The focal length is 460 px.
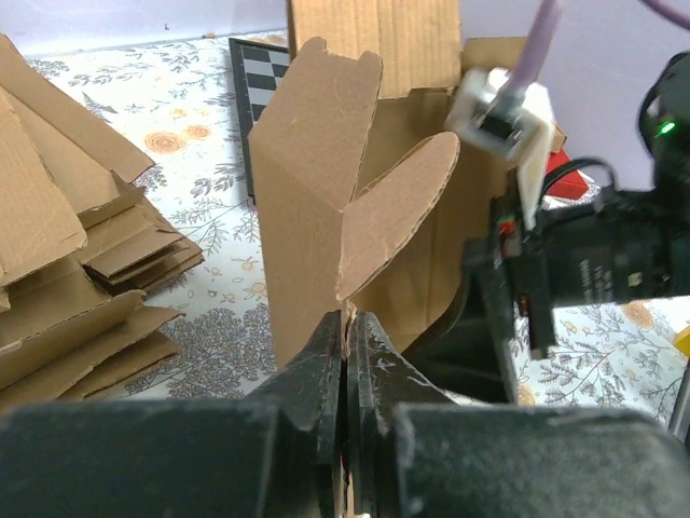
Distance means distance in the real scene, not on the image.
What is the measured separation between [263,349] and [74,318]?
141mm

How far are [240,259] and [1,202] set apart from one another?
0.544 ft

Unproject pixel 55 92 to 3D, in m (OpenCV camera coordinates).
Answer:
(-0.248, -0.143, 0.403)

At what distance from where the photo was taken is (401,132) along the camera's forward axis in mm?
242

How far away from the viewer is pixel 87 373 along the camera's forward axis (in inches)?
9.37

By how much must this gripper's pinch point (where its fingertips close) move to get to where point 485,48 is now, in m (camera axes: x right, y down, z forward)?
(0.068, -0.126, 0.080)

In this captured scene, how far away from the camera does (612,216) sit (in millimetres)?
230

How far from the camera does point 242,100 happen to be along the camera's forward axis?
1.716ft

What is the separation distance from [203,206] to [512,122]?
0.974 feet

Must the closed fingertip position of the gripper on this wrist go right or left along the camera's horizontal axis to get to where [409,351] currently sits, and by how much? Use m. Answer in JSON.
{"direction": "right", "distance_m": 0.036}

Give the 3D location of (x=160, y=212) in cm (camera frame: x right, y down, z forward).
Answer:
(-15.9, -4.0, 40.4)

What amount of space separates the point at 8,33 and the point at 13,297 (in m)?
0.373

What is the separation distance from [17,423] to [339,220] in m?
0.115

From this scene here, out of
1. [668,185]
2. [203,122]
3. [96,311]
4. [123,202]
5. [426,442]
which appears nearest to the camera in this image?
[426,442]

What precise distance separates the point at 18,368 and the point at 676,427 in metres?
0.493

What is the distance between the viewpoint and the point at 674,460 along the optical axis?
0.030 metres

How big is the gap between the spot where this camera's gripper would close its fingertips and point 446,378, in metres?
0.138

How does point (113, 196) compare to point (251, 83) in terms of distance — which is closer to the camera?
point (113, 196)

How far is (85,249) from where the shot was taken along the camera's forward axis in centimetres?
32.8

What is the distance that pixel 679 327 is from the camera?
49.8cm

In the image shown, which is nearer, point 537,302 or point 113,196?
point 537,302

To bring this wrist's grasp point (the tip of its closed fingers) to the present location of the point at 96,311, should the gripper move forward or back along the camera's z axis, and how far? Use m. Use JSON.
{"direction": "forward", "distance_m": 0.087}

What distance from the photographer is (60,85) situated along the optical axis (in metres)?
0.484

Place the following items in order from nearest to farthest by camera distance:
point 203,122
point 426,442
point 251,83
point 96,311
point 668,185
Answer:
point 426,442 < point 668,185 < point 96,311 < point 203,122 < point 251,83

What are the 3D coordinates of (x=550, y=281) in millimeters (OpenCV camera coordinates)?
(108, 12, 239)

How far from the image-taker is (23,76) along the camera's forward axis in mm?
414

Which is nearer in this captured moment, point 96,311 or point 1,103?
point 96,311
